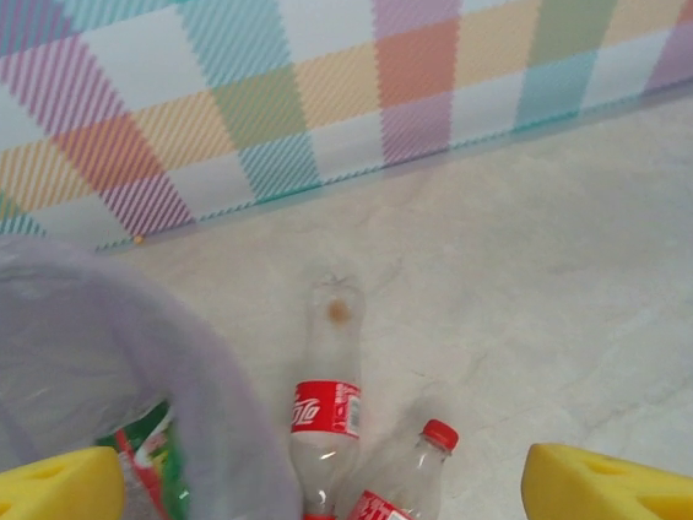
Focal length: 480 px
Input: Which edge of the green-labelled bottle at 151,478, left or right as the camera sees it, should a person grab to hold it at the end nearest the gripper?
(A) right (B) left
Output: A
Input: Would a person facing the camera need to reach to their left to get the bin at 43,350?
(A) yes (B) no
Output: B
Input: Which half of the photo could be discarded by mistake without losing the part of the bin at 43,350, right or left?
(A) right (B) left
Output: A
